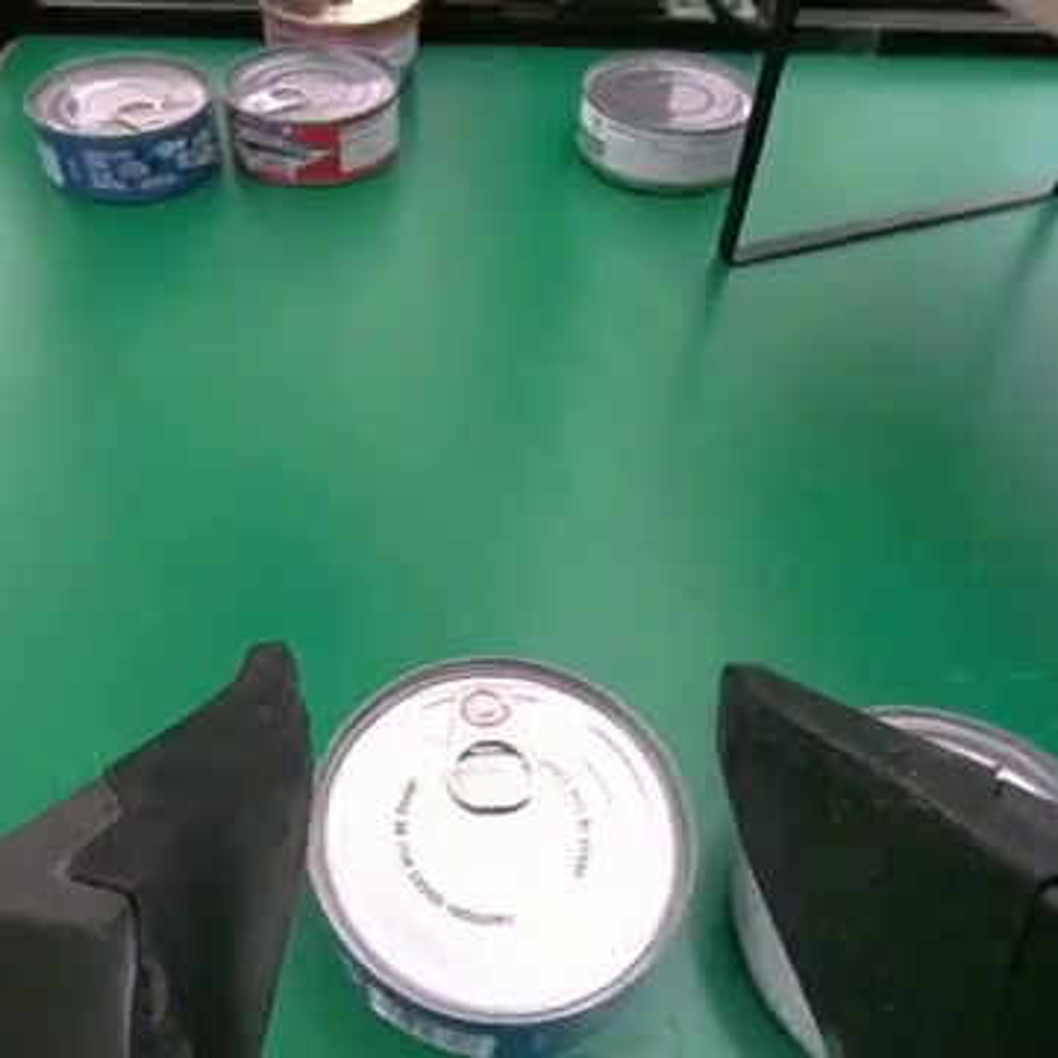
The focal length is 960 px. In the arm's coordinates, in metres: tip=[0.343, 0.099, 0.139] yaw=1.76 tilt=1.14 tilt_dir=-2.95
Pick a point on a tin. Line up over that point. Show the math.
Tin: pixel (504, 850)
Where the gripper would land: (489, 1017)
Error right in the picture: about 0.005 m
Error up in the picture: about 0.036 m
Picture right, in the arm's axes = (cos(yaw), sin(yaw)) = (cos(1.76), sin(1.76)) = (-0.188, 0.982)
Picture up, in the arm's axes = (-sin(yaw), cos(yaw)) = (-0.982, -0.188)
Move = error right * picture right + error up * picture up = 0.005 * (-0.188, 0.982) + 0.036 * (-0.982, -0.188) = (-0.036, -0.002) m
Target = tip + move = (0.343, 0.099) + (-0.036, -0.002) = (0.307, 0.097) m
Distance to move = sqrt((-0.036)^2 + (-0.002)^2) = 0.036 m
Lined up to begin with (within 0.02 m)? 0.036 >= 0.02, so no
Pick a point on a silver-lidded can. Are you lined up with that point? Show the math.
Silver-lidded can: pixel (662, 98)
Where the gripper would land: (489, 1017)
Error right in the picture: about 0.101 m
Error up in the picture: about 0.417 m
Picture right, in the arm's axes = (cos(yaw), sin(yaw)) = (cos(1.76), sin(1.76)) = (-0.188, 0.982)
Picture up, in the arm's axes = (-sin(yaw), cos(yaw)) = (-0.982, -0.188)
Move = error right * picture right + error up * picture up = 0.101 * (-0.188, 0.982) + 0.417 * (-0.982, -0.188) = (-0.428, 0.021) m
Target = tip + move = (0.343, 0.099) + (-0.428, 0.021) = (-0.085, 0.120) m
Distance to move = sqrt((-0.428)^2 + 0.021^2) = 0.429 m
Lined up (within 0.02 m)? 0.429 >= 0.02, so no
